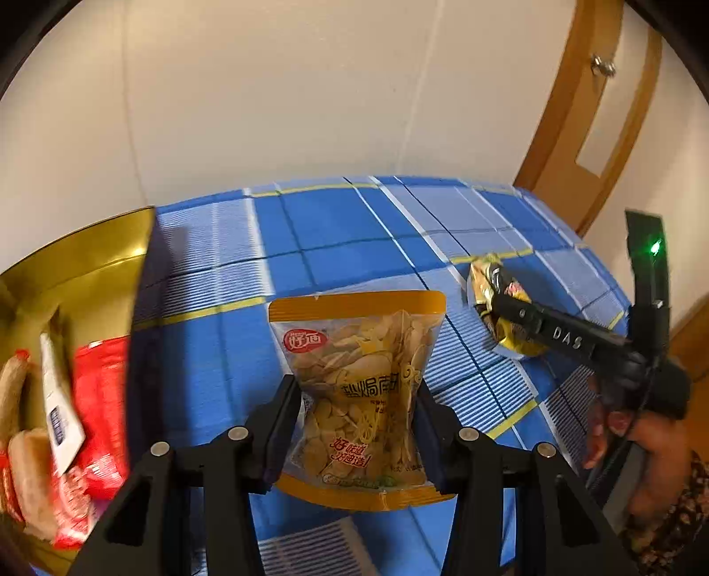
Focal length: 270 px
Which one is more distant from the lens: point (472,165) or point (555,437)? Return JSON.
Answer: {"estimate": "point (472,165)"}
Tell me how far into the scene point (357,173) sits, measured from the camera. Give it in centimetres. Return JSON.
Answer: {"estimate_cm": 39.0}
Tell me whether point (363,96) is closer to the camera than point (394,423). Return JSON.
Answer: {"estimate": false}
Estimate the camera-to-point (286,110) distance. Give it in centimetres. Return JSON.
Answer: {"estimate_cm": 26.8}
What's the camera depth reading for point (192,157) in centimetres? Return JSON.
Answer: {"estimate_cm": 26.0}
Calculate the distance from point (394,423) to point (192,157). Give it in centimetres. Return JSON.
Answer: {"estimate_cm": 35.8}
